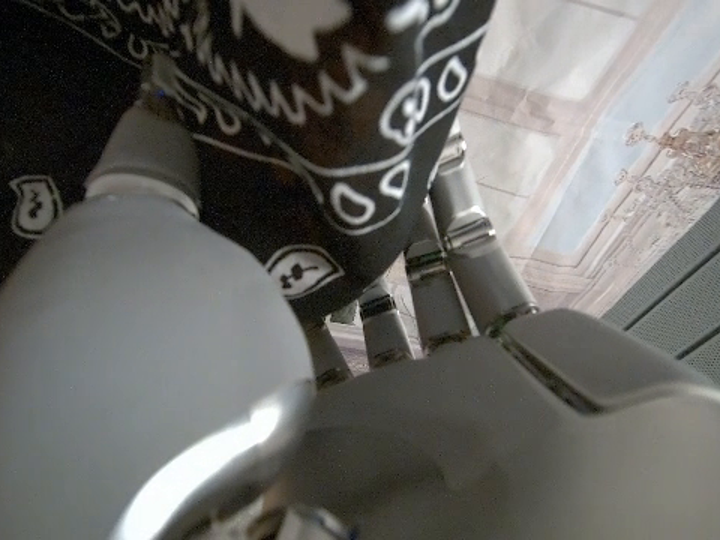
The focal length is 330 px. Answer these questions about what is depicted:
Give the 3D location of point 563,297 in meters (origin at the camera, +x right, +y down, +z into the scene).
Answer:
(0.364, 0.047, 0.618)

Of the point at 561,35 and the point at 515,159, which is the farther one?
the point at 515,159

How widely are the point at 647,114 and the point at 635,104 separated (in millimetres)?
29

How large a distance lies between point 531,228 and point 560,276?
4.84 inches

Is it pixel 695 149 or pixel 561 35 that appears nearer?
pixel 561 35

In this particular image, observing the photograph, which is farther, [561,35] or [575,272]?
[575,272]

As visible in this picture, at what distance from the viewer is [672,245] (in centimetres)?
56.5

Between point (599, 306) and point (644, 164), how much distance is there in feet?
0.855

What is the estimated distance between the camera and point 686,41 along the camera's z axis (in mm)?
379

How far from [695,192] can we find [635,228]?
80 millimetres

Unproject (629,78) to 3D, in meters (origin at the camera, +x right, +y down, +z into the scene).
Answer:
(0.302, -0.197, 0.396)

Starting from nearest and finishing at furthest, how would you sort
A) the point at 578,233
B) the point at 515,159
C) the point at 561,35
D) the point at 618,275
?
1. the point at 561,35
2. the point at 515,159
3. the point at 578,233
4. the point at 618,275

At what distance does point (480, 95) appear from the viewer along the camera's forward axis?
40.9cm

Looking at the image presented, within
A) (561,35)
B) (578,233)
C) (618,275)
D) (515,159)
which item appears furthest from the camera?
(618,275)

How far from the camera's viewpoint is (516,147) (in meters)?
0.439

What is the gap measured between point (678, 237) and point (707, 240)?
0.121 ft

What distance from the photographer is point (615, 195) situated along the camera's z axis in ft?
1.638

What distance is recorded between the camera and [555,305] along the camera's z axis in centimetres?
62.9

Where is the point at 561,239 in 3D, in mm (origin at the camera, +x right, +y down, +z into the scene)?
(314, -43, 538)

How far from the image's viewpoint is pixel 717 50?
394 millimetres

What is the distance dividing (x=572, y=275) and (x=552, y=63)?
0.332 m

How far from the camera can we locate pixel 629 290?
626mm

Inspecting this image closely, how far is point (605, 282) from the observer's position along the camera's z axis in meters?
0.602
